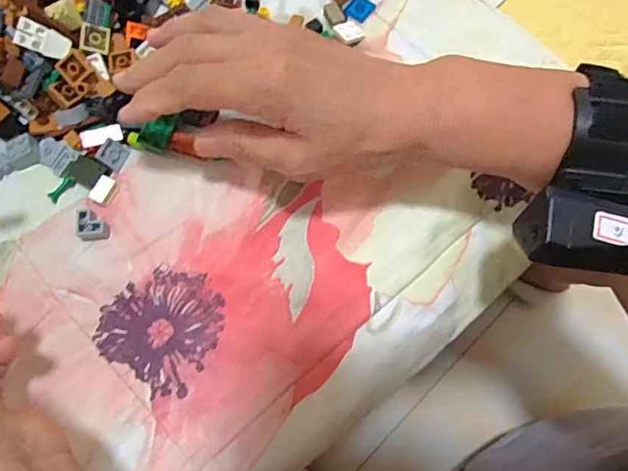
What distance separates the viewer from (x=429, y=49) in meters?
0.343

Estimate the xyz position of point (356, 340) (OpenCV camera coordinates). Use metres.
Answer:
(0.024, 0.061, 0.300)

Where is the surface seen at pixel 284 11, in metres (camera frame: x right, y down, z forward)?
(-0.020, -0.151, 0.350)

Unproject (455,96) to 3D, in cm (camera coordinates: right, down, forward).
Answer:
(6.9, -6.8, 25.5)

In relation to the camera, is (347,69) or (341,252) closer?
(347,69)

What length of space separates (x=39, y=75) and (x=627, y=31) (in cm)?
38.5

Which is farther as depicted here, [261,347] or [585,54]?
[585,54]

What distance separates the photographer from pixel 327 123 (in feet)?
0.802

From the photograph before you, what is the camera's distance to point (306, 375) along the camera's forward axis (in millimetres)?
292

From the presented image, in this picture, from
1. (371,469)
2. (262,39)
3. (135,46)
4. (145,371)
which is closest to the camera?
(262,39)

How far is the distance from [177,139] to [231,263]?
85mm

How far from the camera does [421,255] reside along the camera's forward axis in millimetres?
311

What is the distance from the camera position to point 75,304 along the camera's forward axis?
29.8cm

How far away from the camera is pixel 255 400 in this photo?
285 mm

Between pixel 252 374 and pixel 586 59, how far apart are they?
0.297 meters

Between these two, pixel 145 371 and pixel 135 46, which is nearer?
pixel 145 371

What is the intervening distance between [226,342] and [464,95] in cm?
18.1

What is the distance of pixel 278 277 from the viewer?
0.299m

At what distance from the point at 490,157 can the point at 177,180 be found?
0.590 feet

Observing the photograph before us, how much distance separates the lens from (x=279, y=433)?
0.288 metres

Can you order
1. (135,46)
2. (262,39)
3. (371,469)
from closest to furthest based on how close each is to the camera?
(262,39), (135,46), (371,469)

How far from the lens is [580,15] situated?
35.4cm

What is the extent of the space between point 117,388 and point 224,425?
0.062m
